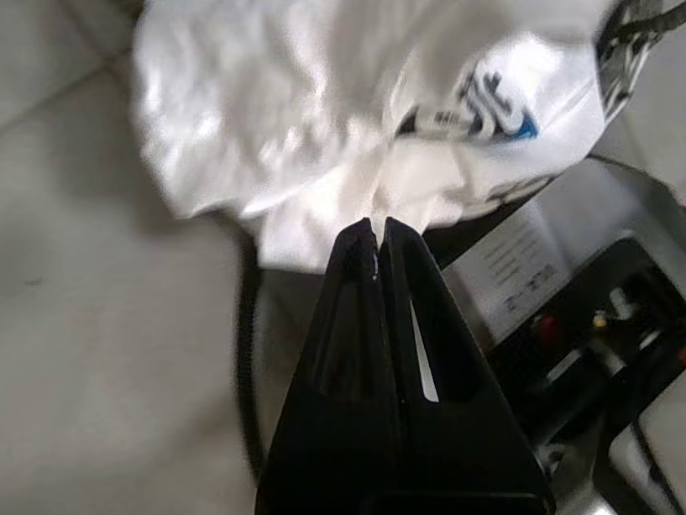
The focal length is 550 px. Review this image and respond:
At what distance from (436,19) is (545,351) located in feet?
1.419

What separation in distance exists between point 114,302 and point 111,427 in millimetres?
148

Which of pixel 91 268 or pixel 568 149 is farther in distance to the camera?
pixel 91 268

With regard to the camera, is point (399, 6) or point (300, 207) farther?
point (300, 207)

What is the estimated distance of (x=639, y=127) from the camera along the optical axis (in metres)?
0.841

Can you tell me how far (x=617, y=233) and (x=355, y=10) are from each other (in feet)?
1.452

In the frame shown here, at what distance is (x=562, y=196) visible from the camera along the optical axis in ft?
1.685

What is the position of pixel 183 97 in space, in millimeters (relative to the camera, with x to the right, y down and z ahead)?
(-79, -80, 267)

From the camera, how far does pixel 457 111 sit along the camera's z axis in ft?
0.917

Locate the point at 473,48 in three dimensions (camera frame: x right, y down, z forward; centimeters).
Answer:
(4.2, -6.9, 17.9)

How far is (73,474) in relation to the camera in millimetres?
616

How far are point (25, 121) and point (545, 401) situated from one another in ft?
2.004

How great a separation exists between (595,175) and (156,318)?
1.633 ft

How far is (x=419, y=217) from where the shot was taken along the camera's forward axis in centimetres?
36.3

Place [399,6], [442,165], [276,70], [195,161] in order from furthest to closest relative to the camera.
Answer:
[442,165] > [195,161] > [276,70] > [399,6]

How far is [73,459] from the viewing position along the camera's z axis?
2.019 feet

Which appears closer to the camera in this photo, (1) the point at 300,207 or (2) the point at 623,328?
(1) the point at 300,207

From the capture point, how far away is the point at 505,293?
1.651 ft

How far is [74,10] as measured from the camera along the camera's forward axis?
568mm

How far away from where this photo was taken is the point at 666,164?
873 mm

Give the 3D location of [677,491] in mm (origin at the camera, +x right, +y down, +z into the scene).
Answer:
(180, 126, 295)

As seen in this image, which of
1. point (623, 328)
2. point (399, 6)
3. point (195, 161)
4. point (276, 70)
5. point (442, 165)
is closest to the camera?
point (399, 6)

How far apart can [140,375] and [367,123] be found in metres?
0.510
